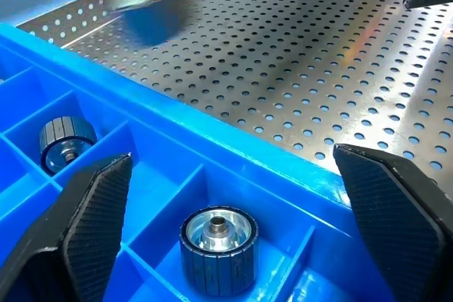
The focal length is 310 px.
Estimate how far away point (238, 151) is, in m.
0.130
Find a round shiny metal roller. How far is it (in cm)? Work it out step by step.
Location: (219, 236)
Endpoints: (181, 250), (257, 250)
Apparent size = 257 - 181 = 76 px
Real size ~ 3.3 cm
Depth = focal length * real size / apparent size = 310 * 3.3 / 76 = 13.5 cm
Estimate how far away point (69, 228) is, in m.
0.064
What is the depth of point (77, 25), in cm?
38.4
